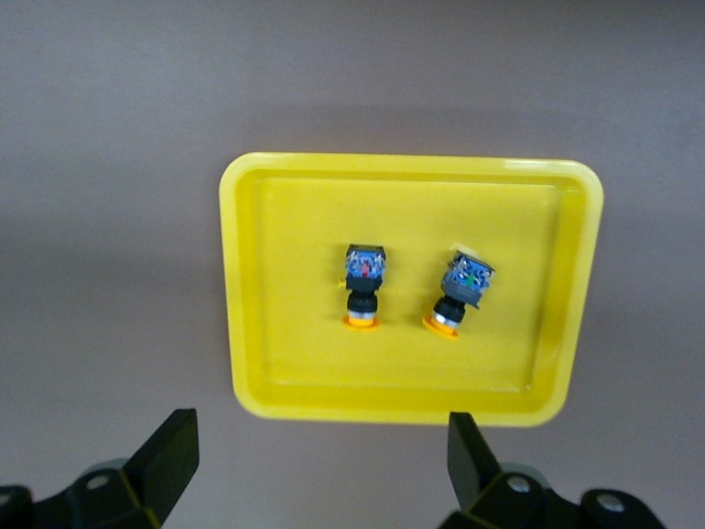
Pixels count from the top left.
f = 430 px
**Question:** check: width of the tray at x=255, y=331 < 16 cm?
**Answer:** nope

**Question:** Camera distance of the tray at x=255, y=331?
**Answer:** Looking through the camera, the tray at x=255, y=331 is about 43.2 cm away.

